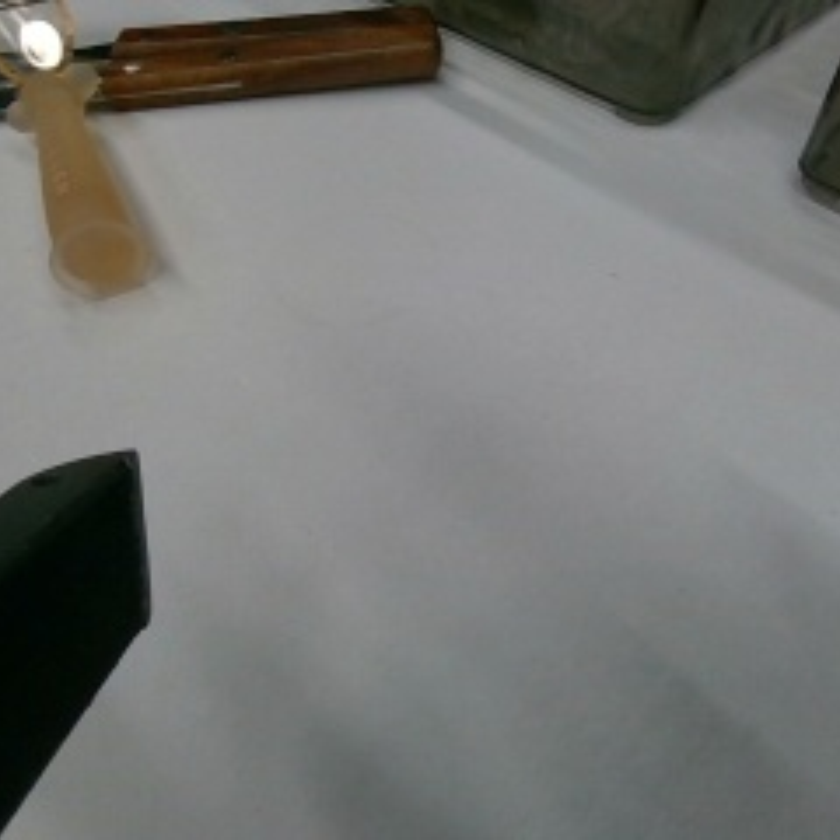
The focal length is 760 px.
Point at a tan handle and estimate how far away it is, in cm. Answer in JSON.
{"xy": [295, 54], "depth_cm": 21.9}
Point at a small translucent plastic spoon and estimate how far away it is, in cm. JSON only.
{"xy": [103, 253], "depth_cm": 17.1}
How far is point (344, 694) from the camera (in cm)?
12.0
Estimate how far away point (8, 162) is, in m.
0.210
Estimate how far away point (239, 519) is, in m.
0.140
